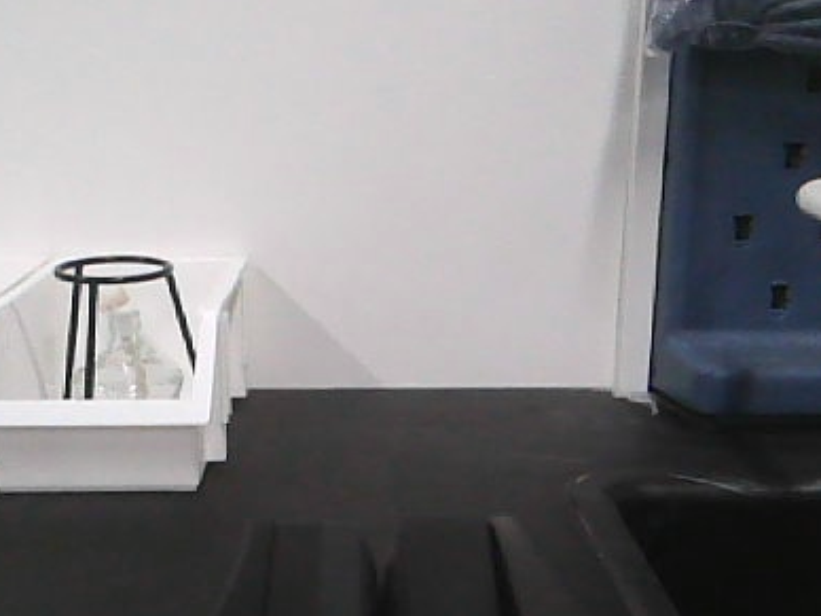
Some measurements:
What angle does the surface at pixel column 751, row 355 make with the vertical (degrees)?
85 deg
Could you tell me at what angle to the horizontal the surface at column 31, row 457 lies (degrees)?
78 deg
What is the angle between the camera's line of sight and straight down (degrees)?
76 deg
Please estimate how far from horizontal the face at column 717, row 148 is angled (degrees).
89 deg
